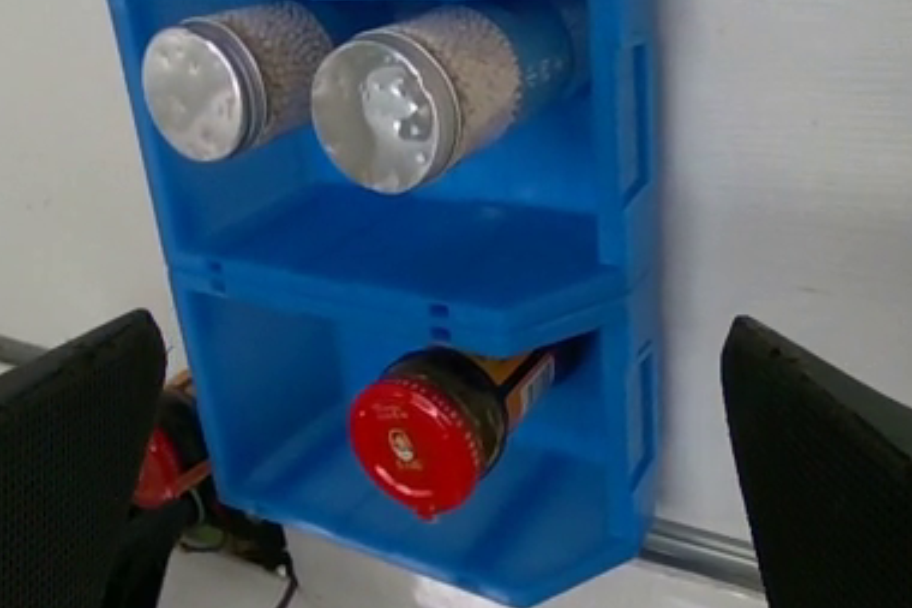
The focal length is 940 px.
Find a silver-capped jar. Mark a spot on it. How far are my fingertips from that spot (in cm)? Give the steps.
Where the fingertips would meet: pixel (440, 330), depth ≈ 14.9 cm
Silver-capped jar: pixel (226, 78), depth ≈ 36.5 cm
Ahead = object depth − fingertip depth = 36.5 − 14.9 = 21.6 cm
Right of the fingertips ≈ -9.2 cm
Down from the fingertips ≈ -7.4 cm
Straight-line distance = √(ahead² + right² + down²) = √(21.6² + (-9.2)² + (-7.4)²) = 24.6 cm
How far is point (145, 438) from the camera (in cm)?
13.9
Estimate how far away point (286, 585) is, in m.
0.74
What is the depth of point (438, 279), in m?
0.43
